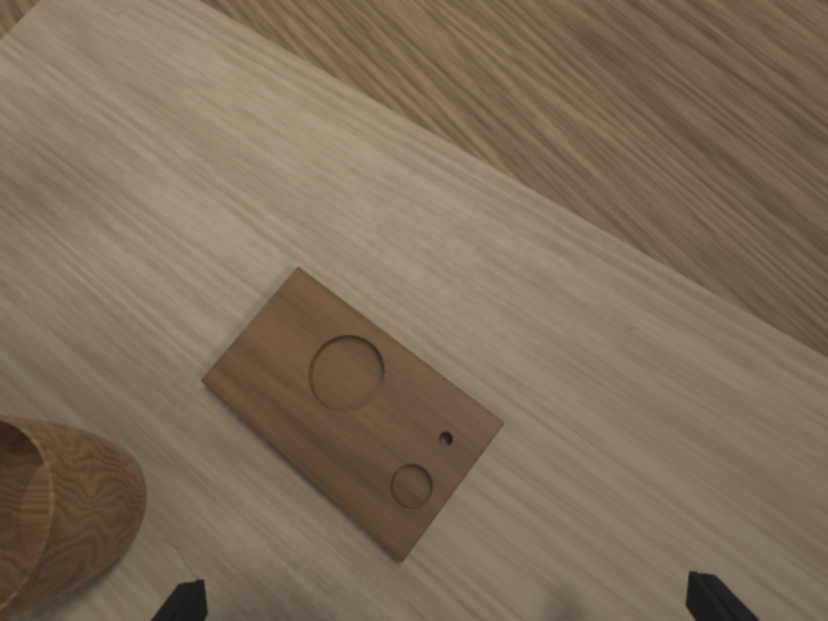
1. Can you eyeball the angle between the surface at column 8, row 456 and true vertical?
approx. 9°
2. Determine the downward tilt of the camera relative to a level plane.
approx. 72°
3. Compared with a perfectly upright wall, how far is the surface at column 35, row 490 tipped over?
approx. 90°
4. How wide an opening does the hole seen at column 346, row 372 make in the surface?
approx. 29 mm
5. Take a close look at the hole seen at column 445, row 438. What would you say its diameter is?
approx. 5 mm
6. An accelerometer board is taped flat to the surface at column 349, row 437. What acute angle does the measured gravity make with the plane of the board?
approx. 90°
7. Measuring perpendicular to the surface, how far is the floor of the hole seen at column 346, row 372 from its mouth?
approx. 5 mm
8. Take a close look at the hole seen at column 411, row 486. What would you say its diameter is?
approx. 15 mm
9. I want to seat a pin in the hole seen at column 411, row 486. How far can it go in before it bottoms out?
approx. 5 mm
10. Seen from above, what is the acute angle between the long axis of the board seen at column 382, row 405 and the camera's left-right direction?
approx. 38°
